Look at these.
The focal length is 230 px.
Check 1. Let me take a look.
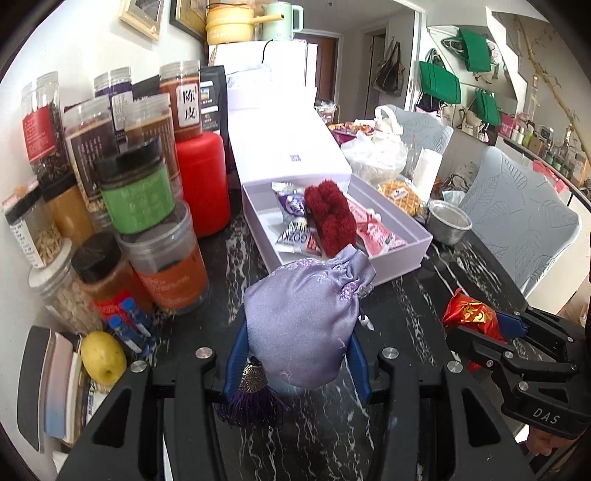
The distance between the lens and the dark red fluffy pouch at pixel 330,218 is eleven inches.
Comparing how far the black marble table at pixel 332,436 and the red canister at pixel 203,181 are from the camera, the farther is the red canister.
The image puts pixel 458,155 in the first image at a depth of sixty-eight inches.
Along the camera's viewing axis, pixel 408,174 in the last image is twenty inches out.
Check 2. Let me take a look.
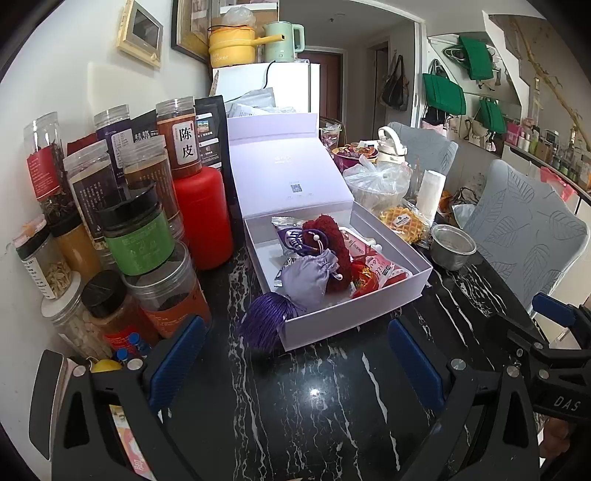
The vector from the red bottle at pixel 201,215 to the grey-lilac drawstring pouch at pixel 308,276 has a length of seven inches.
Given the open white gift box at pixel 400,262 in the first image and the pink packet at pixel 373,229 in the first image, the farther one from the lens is the pink packet.
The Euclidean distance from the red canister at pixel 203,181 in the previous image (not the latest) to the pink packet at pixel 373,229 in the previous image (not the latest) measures ten inches.
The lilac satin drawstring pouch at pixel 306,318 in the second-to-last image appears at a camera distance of four inches.
